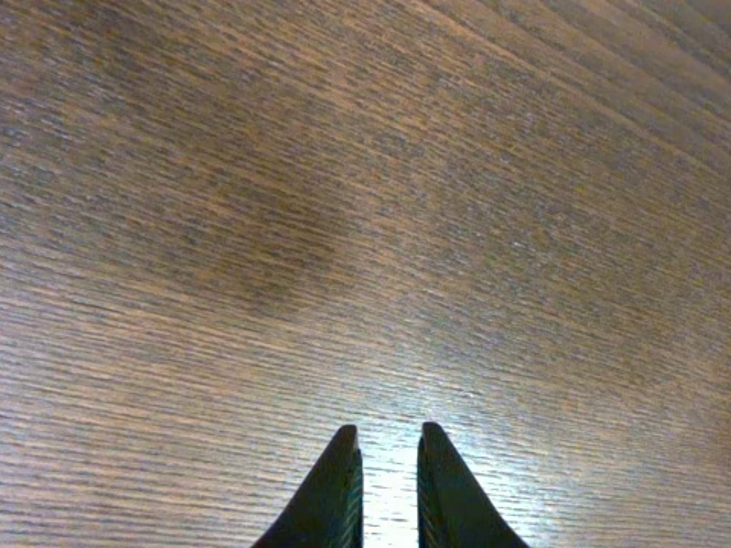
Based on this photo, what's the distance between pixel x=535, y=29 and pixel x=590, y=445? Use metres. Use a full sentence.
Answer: Pixel x=590, y=445 lies at a distance from pixel x=535, y=29 of about 0.117 metres.
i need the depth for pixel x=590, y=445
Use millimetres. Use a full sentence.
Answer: From the viewpoint of this photo, pixel x=590, y=445 is 144 millimetres away.
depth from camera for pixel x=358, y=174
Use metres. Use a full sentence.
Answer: The distance from the camera to pixel x=358, y=174 is 0.112 metres.
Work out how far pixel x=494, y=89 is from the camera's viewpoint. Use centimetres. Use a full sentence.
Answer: Pixel x=494, y=89 has a depth from the camera of 11.4 centimetres.
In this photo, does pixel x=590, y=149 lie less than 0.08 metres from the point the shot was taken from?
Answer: No
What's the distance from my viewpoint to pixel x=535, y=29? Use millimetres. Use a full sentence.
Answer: Pixel x=535, y=29 appears at a camera distance of 112 millimetres.
